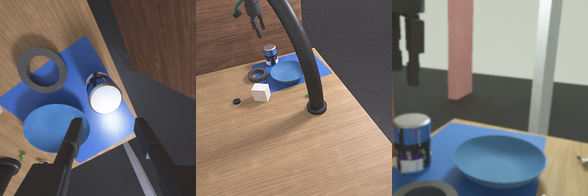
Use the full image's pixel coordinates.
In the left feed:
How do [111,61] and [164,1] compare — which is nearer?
[111,61]

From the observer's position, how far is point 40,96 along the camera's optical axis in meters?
0.313

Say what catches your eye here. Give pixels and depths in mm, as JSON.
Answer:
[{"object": "bowl", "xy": [52, 126], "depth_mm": 360}, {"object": "can", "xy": [102, 93], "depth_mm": 217}, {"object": "bolt", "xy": [42, 162], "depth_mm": 420}]

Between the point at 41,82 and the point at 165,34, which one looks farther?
the point at 165,34

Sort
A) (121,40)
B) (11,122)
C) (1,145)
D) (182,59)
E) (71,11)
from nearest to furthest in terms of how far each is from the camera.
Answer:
(71,11) < (11,122) < (1,145) < (182,59) < (121,40)

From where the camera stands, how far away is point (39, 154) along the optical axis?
1.361ft

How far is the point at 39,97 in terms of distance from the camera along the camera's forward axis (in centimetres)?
31.2

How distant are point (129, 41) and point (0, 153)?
932 mm

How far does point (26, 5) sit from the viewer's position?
223 mm

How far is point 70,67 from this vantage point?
290 mm

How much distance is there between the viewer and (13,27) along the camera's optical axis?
235 mm

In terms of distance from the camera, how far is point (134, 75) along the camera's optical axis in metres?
1.026

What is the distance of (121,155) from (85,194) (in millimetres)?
1093

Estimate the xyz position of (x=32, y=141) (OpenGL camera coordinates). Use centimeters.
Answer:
(-20.4, -13.4, -33.2)

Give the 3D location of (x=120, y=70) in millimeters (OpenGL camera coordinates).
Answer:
(210, 251, -983)

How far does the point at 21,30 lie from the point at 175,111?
5.259ft

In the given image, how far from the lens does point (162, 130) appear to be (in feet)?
4.743

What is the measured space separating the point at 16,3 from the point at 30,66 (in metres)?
0.126
